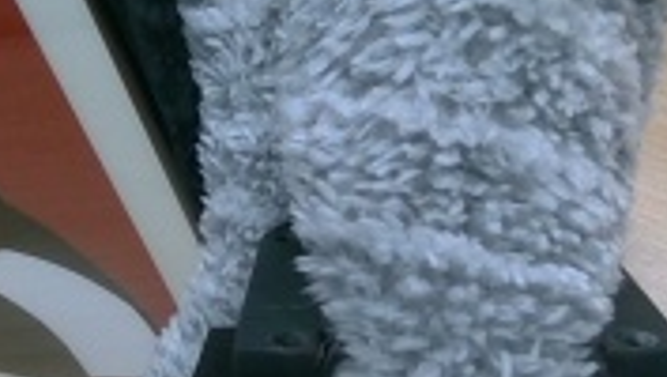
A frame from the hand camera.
How far back from the lens is the fluffy grey microfibre cloth at pixel x=446, y=167 (centimeters)? Answer in a sentence.
In this image, the depth of the fluffy grey microfibre cloth at pixel x=446, y=167 is roughly 7.6 cm.
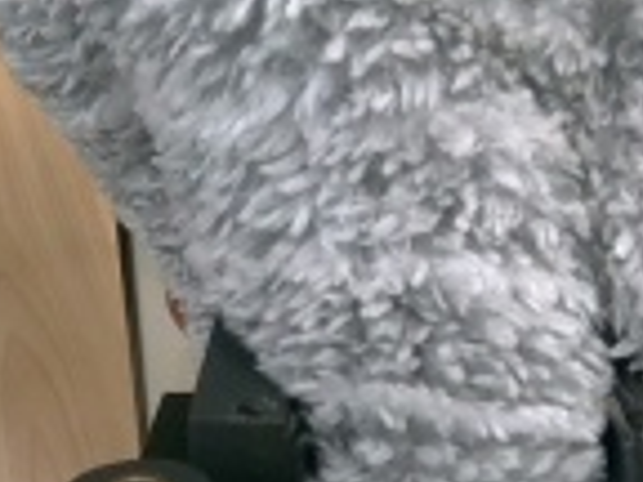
How far back from the lens is point x=24, y=216 (centimeters)? Answer in a sentence.
In this image, the depth of point x=24, y=216 is roughly 38.8 cm.
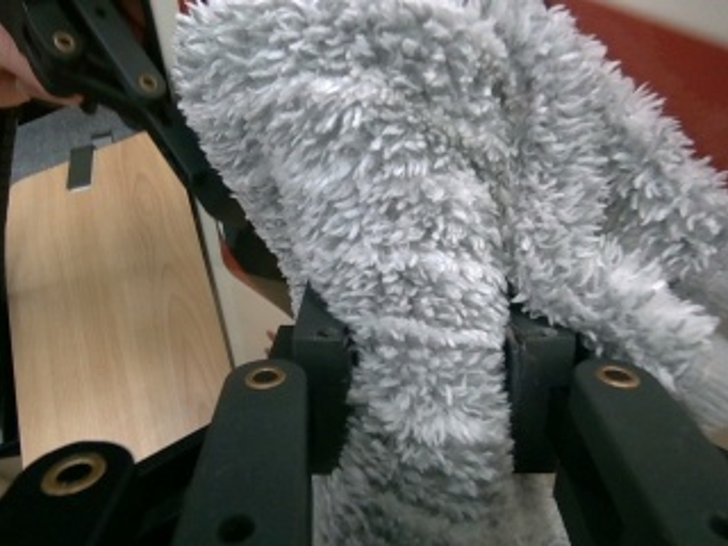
How far back from the lens is the cloth at pixel x=426, y=205 (centimeters)? Answer in a sentence.
In this image, the depth of the cloth at pixel x=426, y=205 is roughly 7.7 cm.
